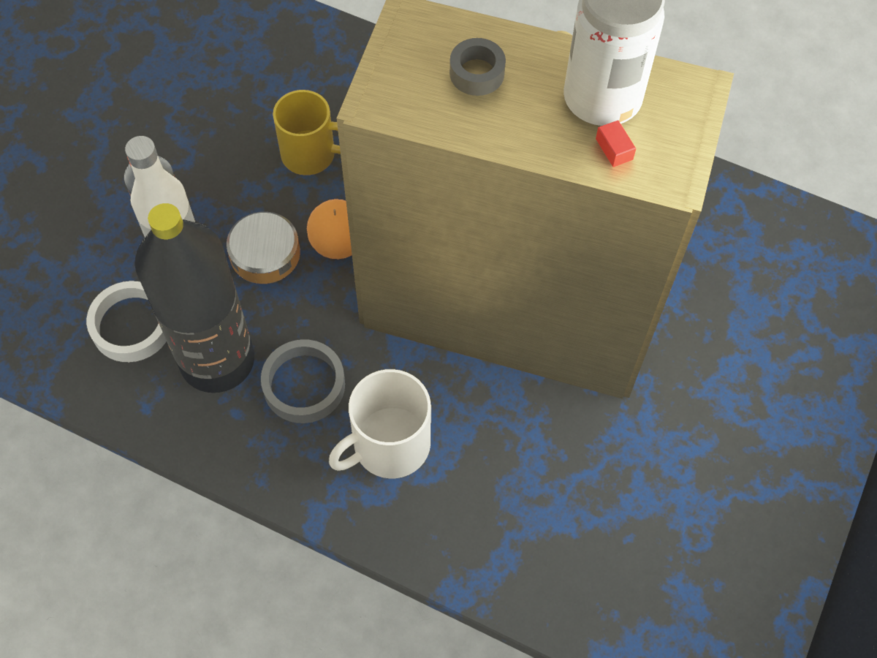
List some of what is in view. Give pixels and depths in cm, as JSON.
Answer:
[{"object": "bottle", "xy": [194, 300], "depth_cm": 117.5}, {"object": "block", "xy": [615, 143], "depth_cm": 102.0}]

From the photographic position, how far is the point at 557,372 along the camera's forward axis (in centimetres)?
136.1

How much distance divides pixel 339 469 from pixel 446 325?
0.200 meters

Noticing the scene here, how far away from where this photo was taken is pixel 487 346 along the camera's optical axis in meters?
1.357

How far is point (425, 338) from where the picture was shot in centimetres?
138.7

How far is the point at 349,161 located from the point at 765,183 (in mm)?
638

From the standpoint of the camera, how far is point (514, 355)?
4.448 ft

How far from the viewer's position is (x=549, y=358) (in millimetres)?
1336

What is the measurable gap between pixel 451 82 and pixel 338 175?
0.456 metres

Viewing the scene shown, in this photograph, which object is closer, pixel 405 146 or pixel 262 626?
pixel 405 146

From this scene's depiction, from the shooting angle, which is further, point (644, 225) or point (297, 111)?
point (297, 111)

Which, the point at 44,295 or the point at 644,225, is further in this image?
the point at 44,295

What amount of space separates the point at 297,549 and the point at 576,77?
130.4 cm

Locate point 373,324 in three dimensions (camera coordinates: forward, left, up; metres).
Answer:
(1.394, 0.076, 0.006)

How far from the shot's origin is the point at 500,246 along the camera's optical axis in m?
1.153

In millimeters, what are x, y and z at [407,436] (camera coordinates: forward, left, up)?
(1345, 35, -121)

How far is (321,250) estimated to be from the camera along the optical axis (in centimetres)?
141.4

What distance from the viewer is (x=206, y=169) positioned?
1.506 metres
